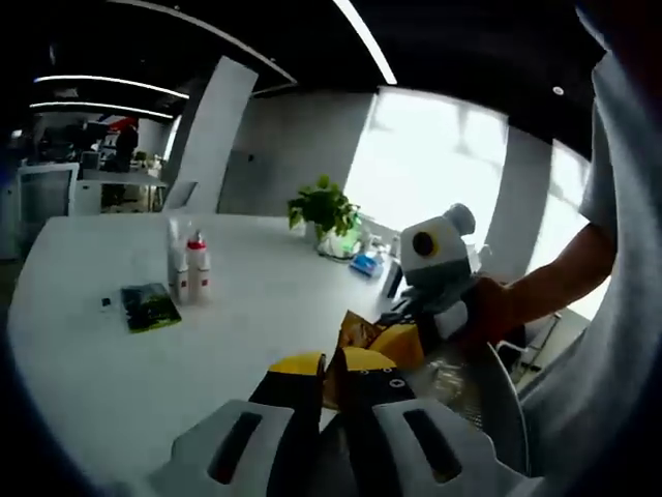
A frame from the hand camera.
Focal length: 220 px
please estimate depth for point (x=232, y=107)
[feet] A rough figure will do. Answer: 8 feet.
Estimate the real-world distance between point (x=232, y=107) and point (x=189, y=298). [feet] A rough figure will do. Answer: 10 feet.
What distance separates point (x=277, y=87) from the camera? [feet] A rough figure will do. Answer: 10 feet.
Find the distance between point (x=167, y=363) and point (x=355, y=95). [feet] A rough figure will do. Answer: 11 feet.
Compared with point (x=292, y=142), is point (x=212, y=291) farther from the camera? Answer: No.
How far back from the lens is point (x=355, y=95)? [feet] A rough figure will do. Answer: 8 feet.
